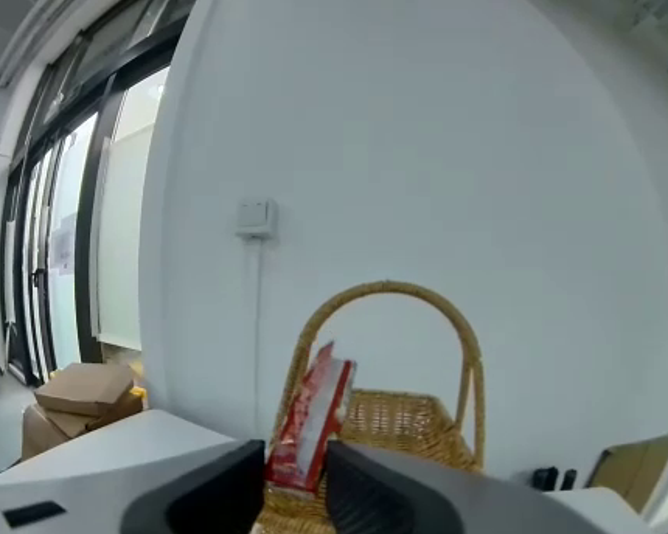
Input: Of the spot at pixel column 507, row 395 and the spot at pixel column 302, row 429, which has the smaller depth?
[a] the spot at pixel column 507, row 395
[b] the spot at pixel column 302, row 429
Output: b
Input: Compared with the spot at pixel column 345, row 146, is the spot at pixel column 431, row 377 closer to the camera?
[a] Yes
[b] No
Output: a
Input: What distance is the spot at pixel column 125, row 242 from the camera at?
[a] 53.3 cm
[b] 97.6 cm
[c] 29.1 cm
Output: b
Input: Find the distance between the spot at pixel column 463, row 208 and the camera.
[a] 215.5 cm
[b] 102.5 cm
[c] 48.8 cm
Output: c
